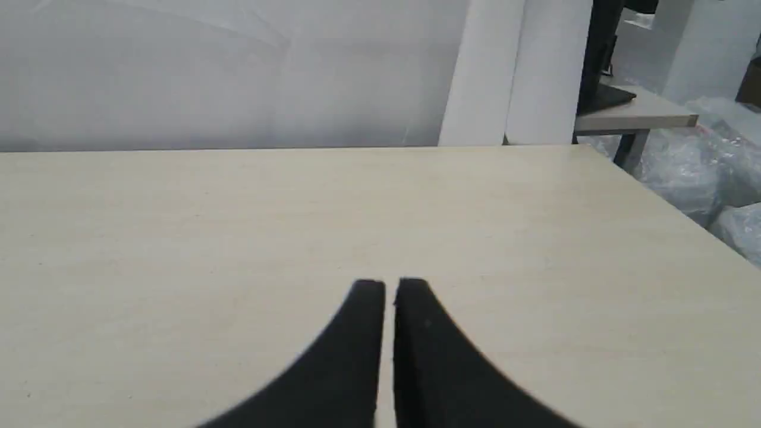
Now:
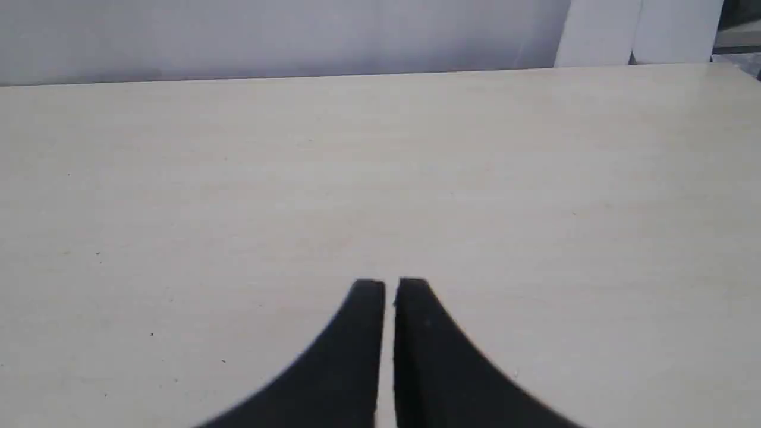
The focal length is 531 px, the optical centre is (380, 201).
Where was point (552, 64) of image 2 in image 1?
[436, 143]
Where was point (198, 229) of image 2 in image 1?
[66, 314]
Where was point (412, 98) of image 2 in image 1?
[305, 174]
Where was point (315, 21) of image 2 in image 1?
[209, 96]
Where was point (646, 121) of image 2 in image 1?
[517, 197]
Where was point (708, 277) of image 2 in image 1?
[570, 343]
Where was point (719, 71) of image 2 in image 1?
[580, 152]
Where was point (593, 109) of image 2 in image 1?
[472, 185]
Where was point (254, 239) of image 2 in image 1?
[129, 324]
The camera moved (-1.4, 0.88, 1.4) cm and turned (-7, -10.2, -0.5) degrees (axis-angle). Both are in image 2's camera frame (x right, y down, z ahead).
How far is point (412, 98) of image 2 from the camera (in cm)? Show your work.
Same point in image 1: (305, 174)
Lens distortion: small
With the camera's turn undone = (305, 174) rotated by (7, 10.2, 0.5) degrees = (400, 108)
Parallax in x = 400 - 412 = -12 px
Pixels from centre = 400 - 380 = 20 px
Depth = (focal length × move right - pixels from centre × move ahead) / parallax = (531 × (-1.4) - 20 × 1.4) / (-12) = (-743.4 - 28) / (-12) = -771.4 / (-12) = 64.3 cm
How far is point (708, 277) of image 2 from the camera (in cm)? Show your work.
Same point in image 1: (570, 343)
Lens distortion: small
With the camera's turn undone = (570, 343) rotated by (7, 10.2, 0.5) degrees = (677, 286)
Parallax in x = 677 - 708 = -31 px
Pixels from centre = 677 - 380 = 297 px
Depth = (focal length × move right - pixels from centre × move ahead) / parallax = (531 × (-1.4) - 297 × 1.4) / (-31) = (-743.4 - 415.8) / (-31) = -1159.2 / (-31) = 37.4 cm
